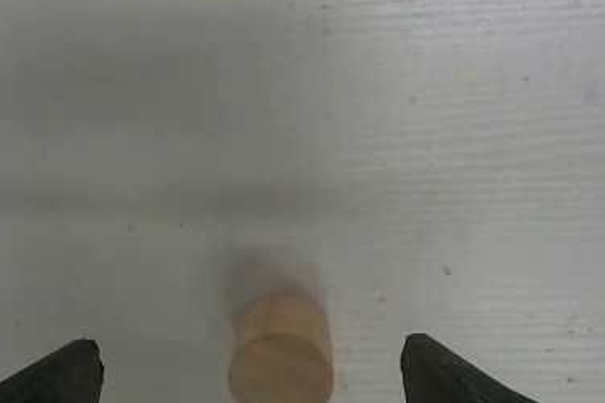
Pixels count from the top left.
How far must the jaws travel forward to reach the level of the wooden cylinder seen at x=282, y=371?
0.8 centimetres
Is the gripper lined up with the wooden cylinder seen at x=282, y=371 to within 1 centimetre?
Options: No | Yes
No
